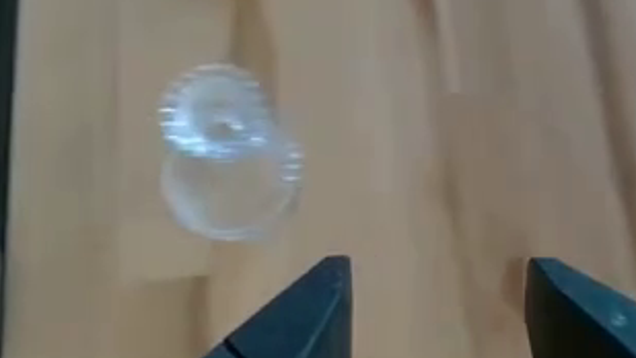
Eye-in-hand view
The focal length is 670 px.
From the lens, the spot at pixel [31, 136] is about 35.6 centimeters away.
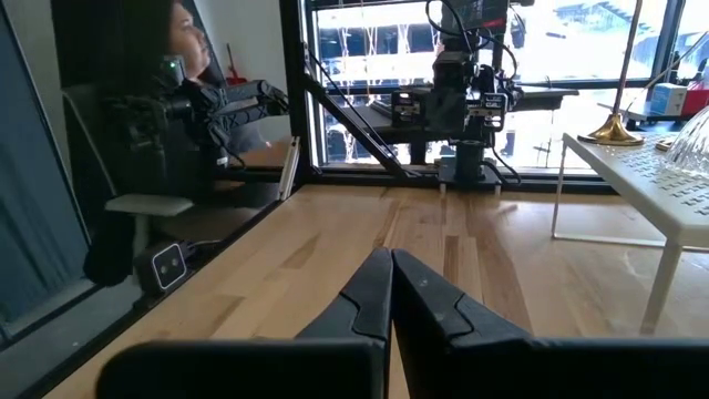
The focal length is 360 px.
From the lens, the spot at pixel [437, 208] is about 65.7 centimeters away.
